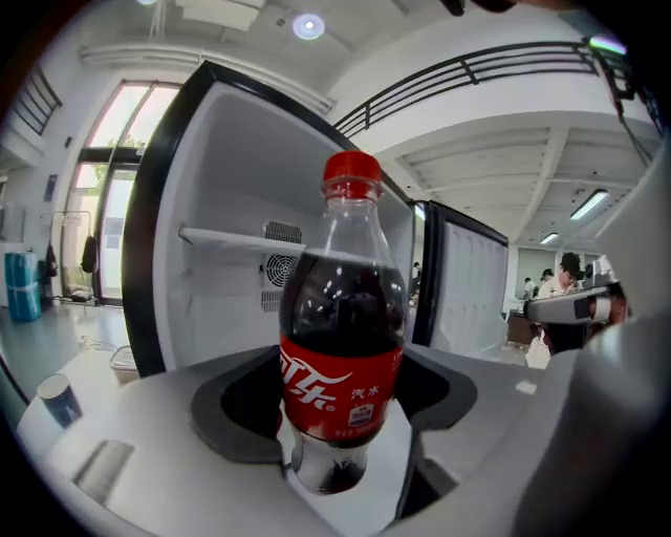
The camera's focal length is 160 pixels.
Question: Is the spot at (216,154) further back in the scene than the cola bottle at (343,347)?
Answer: yes

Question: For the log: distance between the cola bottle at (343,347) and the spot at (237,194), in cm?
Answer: Roughly 32.3 cm.

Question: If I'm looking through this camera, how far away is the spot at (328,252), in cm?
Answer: It's about 5.6 cm away.

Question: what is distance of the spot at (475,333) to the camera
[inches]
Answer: It's 14.2 in away.

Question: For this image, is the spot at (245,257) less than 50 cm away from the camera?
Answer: yes

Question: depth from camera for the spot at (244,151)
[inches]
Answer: Its depth is about 5.7 in.

